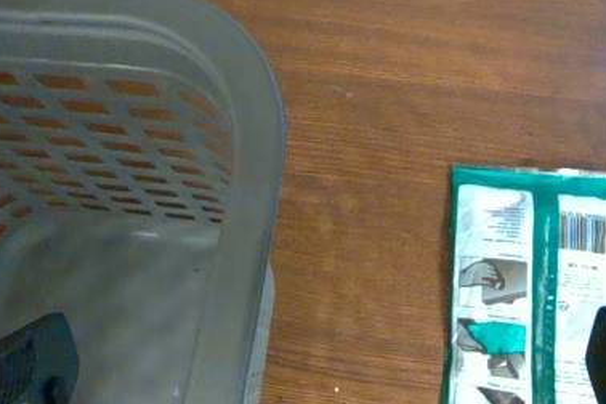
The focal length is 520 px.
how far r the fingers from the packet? 36.6 cm
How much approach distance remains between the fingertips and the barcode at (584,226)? 28.0 cm
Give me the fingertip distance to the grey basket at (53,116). 23.7 cm
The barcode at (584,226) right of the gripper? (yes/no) yes
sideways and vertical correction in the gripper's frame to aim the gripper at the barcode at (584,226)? 20.0 cm right; 16.2 cm down
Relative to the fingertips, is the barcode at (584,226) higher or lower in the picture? higher
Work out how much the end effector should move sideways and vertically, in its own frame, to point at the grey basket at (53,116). 14.8 cm left; 2.9 cm down
